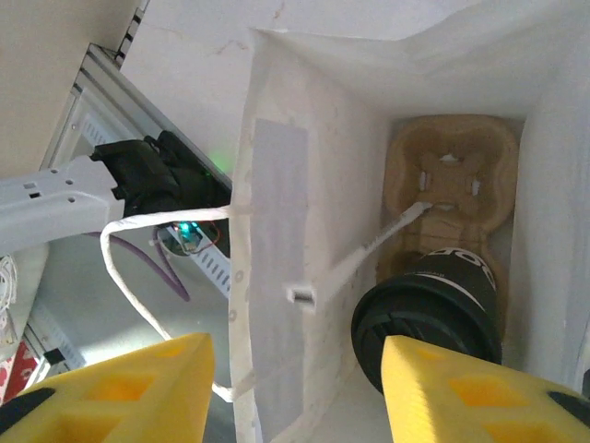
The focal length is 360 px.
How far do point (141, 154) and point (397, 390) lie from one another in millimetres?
363

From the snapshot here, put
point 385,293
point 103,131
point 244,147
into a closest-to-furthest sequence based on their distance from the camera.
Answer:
point 244,147 → point 385,293 → point 103,131

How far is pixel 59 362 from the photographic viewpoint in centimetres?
67.7

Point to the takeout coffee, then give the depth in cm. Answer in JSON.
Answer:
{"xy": [429, 318], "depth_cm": 19.5}

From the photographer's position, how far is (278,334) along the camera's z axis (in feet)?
0.584

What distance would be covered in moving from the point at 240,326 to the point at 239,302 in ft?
0.035

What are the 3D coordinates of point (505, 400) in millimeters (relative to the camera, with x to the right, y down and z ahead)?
(38, 32, 65)

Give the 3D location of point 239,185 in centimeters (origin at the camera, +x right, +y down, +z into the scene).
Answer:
(-2.2, -1.5, 15.1)

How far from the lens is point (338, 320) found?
23.8 centimetres

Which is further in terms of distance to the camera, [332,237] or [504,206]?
[504,206]

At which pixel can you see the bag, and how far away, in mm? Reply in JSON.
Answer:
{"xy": [304, 111], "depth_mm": 177}

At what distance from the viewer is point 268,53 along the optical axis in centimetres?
14.4

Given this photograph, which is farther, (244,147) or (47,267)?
(47,267)

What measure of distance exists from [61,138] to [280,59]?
0.626 metres

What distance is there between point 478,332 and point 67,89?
0.681 m

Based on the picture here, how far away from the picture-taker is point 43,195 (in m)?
0.296

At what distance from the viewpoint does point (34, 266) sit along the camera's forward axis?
0.651 meters

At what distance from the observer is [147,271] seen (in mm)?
566

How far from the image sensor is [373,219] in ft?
1.014
